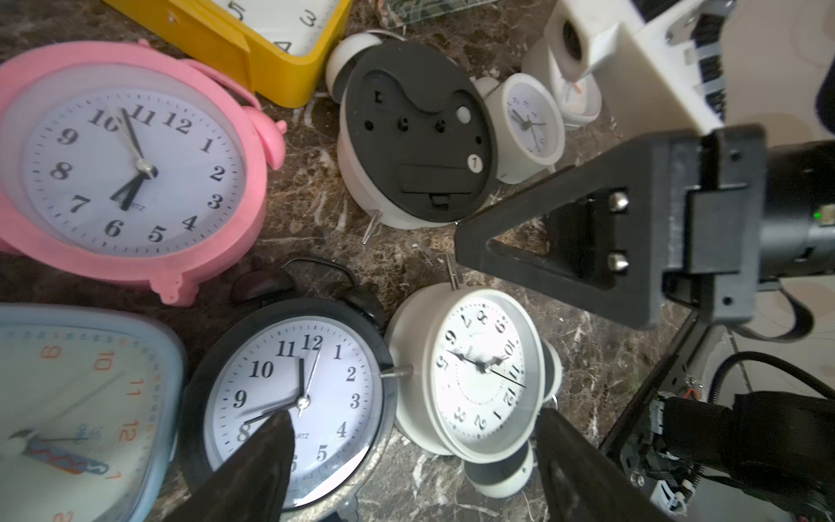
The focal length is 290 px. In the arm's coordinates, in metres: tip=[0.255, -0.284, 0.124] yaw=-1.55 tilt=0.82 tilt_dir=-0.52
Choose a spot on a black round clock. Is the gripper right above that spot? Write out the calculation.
Black round clock: pixel (293, 398)
Where the gripper would land: (341, 383)
Gap right in the image ~ -0.025 m
Gap up in the image ~ -0.005 m
Image right, in the arm's axes = (cos(yaw), sin(yaw)) = (cos(-1.55), sin(-1.55)) = (0.021, -1.000)
Image up, in the arm's axes = (-sin(yaw), cos(yaw)) = (1.000, 0.021)
Move = gap right * image right + gap up * image up = -0.025 * (0.021, -1.000) + (-0.005) * (1.000, 0.021) = (-0.006, 0.025) m
New position = tip + move = (0.255, -0.284) + (-0.006, 0.025) = (0.249, -0.259) m
Length of the move = sqrt((-0.006)**2 + 0.025**2) = 0.026 m
Lined up (within 0.02 m)? 0.026 >= 0.02, so no
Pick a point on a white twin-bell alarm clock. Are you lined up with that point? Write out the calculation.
White twin-bell alarm clock: pixel (479, 375)
Where the gripper would land: (341, 383)
Gap right in the image ~ 0.086 m
Gap up in the image ~ 0.000 m
Image right, in the arm's axes = (cos(yaw), sin(yaw)) = (cos(-1.55), sin(-1.55)) = (0.021, -1.000)
Image up, in the arm's axes = (-sin(yaw), cos(yaw)) = (1.000, 0.021)
Move = gap right * image right + gap up * image up = 0.086 * (0.021, -1.000) + 0.000 * (1.000, 0.021) = (0.002, -0.086) m
New position = tip + move = (0.255, -0.284) + (0.002, -0.086) = (0.257, -0.370) m
Length of the move = sqrt(0.002**2 + (-0.086)**2) = 0.086 m
Lined up (within 0.02 m)? 0.086 >= 0.02, so no
